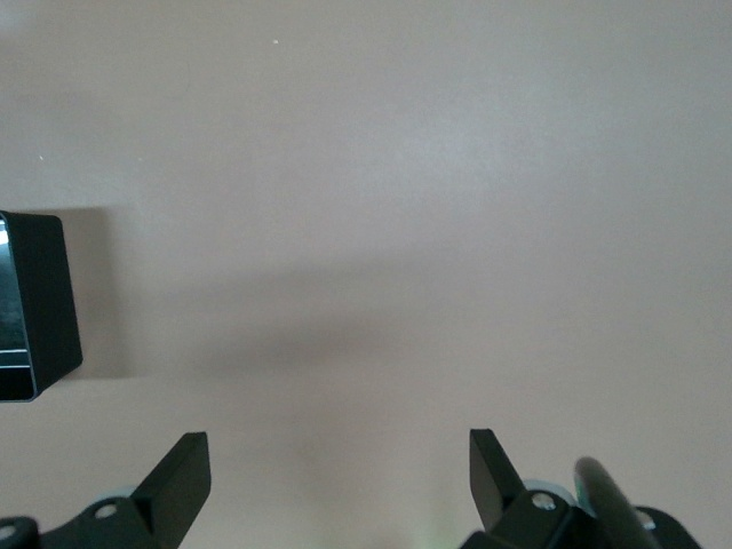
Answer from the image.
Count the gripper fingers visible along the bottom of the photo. There are two gripper fingers.
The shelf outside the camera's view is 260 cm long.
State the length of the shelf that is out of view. The shelf is 260 cm long.
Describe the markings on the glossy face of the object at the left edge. It has thin, light horizontal lines near its lower end.
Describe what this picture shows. A plain, pale surface with soft shadows is seen past two dark gripper fingers at the bottom, with a dark, box-like object partly in view at the left edge.
How much distance separates the camera from the box @ (45, 296)? Tell me briefly. Roughly 569 millimeters from the viewpoint.
